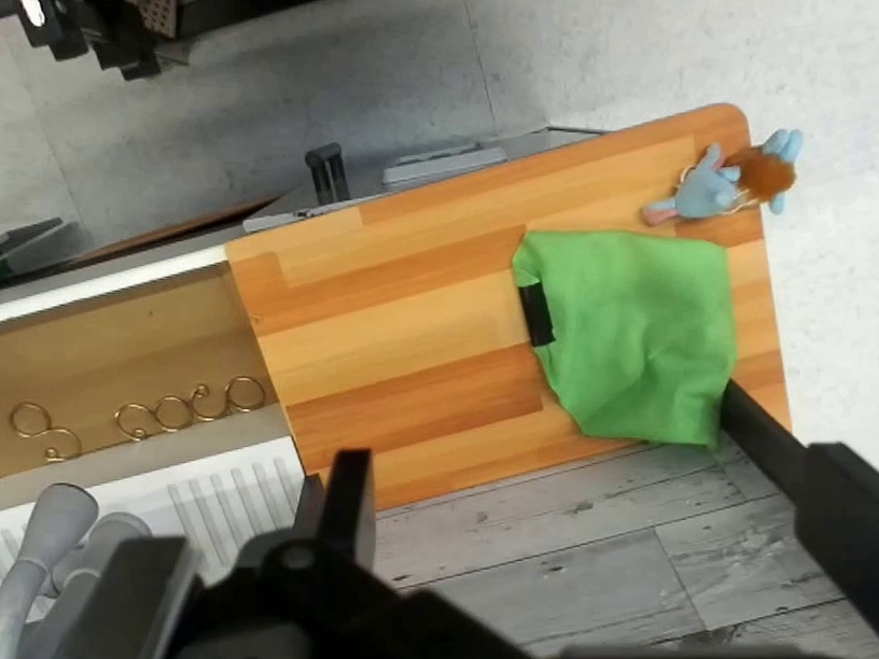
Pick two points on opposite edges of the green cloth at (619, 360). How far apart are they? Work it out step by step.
Actual size ≈ 15.6 cm
Endpoints: (614, 436), (629, 233)
Apparent size = sqrt((629 - 614)^2 + (436 - 233)^2) = 204 px
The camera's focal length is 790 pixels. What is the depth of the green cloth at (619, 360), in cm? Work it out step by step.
Depth = focal length * actual size / apparent size = 790 * 15.6 / 204 = 60.4 cm
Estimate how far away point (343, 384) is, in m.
0.620
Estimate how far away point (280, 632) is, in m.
0.112
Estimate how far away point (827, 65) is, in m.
1.134
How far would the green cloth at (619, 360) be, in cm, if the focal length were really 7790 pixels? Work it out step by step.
Depth = focal length * actual size / apparent size = 7790 * 15.6 / 204 = 595.7 cm
